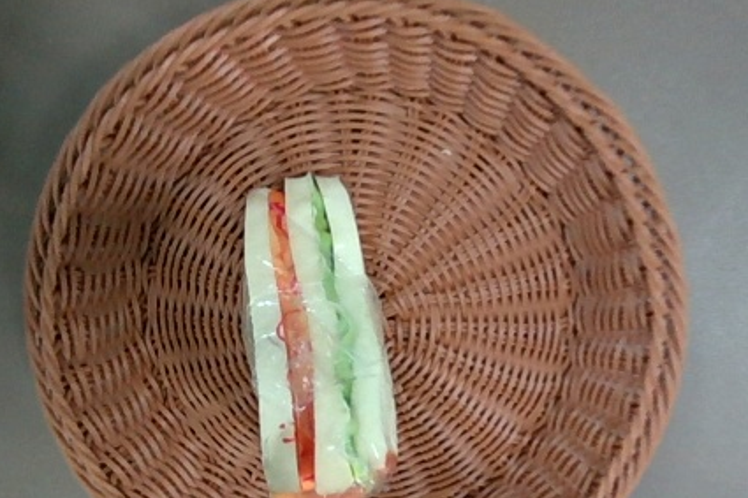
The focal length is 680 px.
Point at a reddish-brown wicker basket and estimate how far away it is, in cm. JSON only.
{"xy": [528, 168], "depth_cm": 31.9}
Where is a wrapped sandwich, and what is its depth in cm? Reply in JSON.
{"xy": [317, 342], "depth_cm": 26.5}
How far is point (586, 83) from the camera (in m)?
0.273
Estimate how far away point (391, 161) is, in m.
0.322
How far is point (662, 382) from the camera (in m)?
0.296
